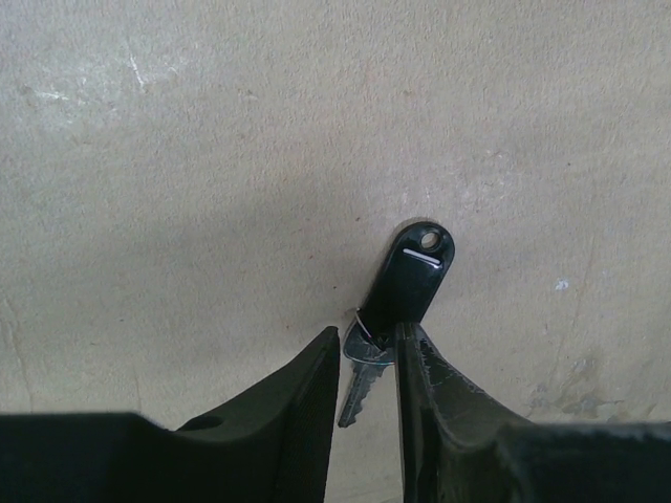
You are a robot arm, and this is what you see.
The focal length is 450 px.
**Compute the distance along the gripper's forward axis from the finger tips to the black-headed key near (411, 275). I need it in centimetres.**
1.7 centimetres.

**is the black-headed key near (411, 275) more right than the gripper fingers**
yes

